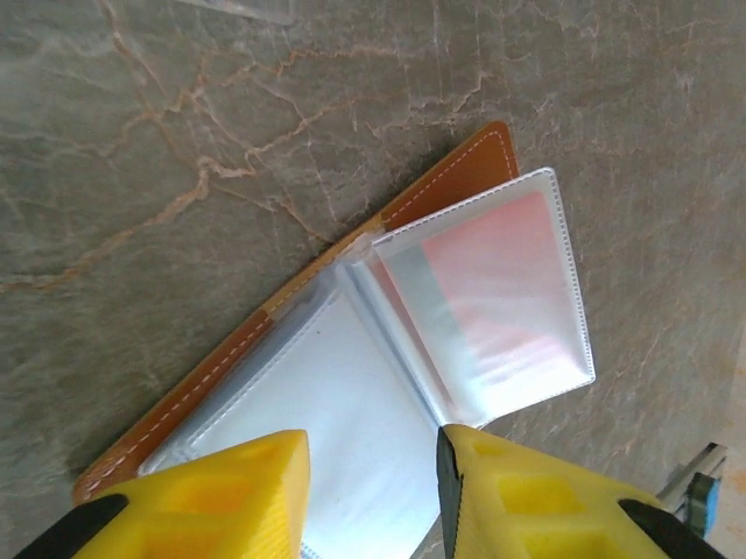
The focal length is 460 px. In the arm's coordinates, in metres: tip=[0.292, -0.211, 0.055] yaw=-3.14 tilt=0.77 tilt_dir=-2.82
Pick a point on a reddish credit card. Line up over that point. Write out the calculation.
Reddish credit card: at (501, 268)
Where the gripper would land: (294, 400)
Error right in the picture ≈ 0.066 m
Error up in the picture ≈ 0.026 m
Picture right, in the arm's axes = (cos(yaw), sin(yaw)) = (cos(-3.14), sin(-3.14)) = (-1.000, -0.002)
Picture up, in the arm's axes = (-sin(yaw), cos(yaw)) = (0.002, -1.000)
Move = error right × picture right + error up × picture up = 0.066 × (-1.000, -0.002) + 0.026 × (0.002, -1.000) = (-0.066, -0.026) m
Goal = tip + move = (0.292, -0.211) + (-0.066, -0.026) = (0.226, -0.237) m
Length of the move = √((-0.066)² + (-0.026)²) = 0.071 m
Lined up before moving (within 0.02 m)? 0.071 ≥ 0.02, so no
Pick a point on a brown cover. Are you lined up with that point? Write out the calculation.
Brown cover: at (448, 186)
Where the gripper would land: (294, 400)
Error right in the picture ≈ 0.063 m
Error up in the picture ≈ 0.051 m
Picture right, in the arm's axes = (cos(yaw), sin(yaw)) = (cos(-3.14), sin(-3.14)) = (-1.000, -0.002)
Picture up, in the arm's axes = (-sin(yaw), cos(yaw)) = (0.002, -1.000)
Move = error right × picture right + error up × picture up = 0.063 × (-1.000, -0.002) + 0.051 × (0.002, -1.000) = (-0.063, -0.051) m
Goal = tip + move = (0.292, -0.211) + (-0.063, -0.051) = (0.229, -0.262) m
Length of the move = √((-0.063)² + (-0.051)²) = 0.081 m
Lined up (within 0.02 m)? 0.081 ≥ 0.02, so no
